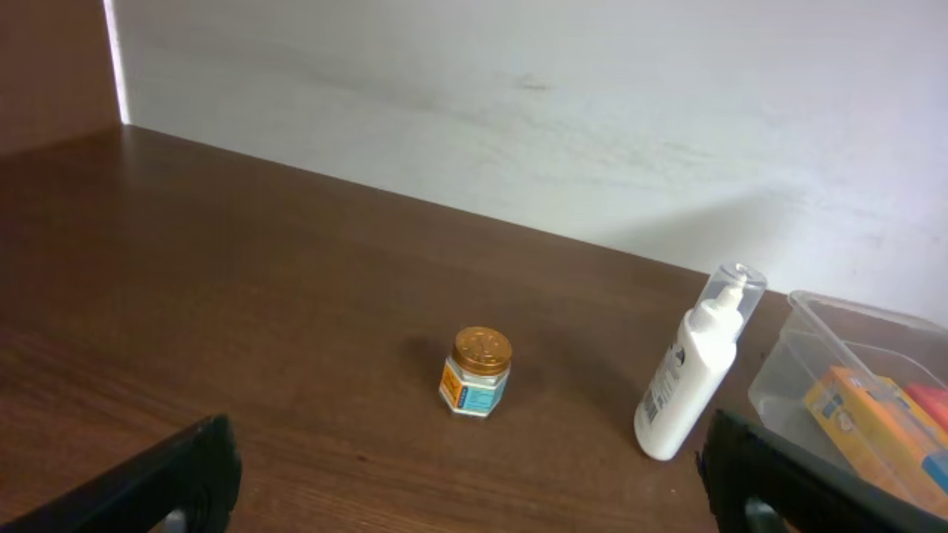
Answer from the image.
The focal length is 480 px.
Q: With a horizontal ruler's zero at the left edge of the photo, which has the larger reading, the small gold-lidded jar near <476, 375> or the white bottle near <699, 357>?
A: the white bottle
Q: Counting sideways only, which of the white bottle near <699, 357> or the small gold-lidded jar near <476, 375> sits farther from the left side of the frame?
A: the white bottle
